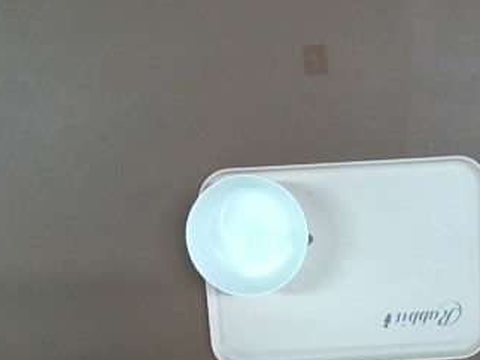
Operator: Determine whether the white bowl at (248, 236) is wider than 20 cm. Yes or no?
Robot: No.
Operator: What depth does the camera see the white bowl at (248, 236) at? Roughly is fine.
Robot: 60 cm.
